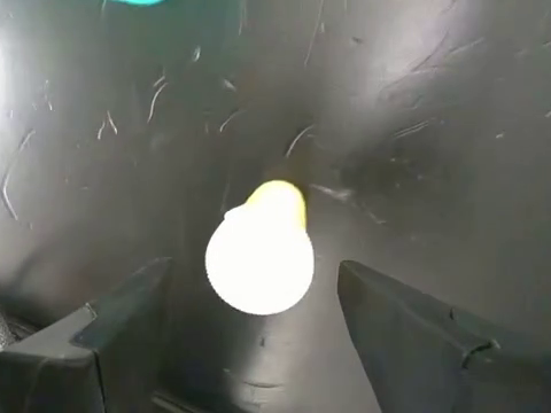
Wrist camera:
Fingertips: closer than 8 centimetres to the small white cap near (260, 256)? yes
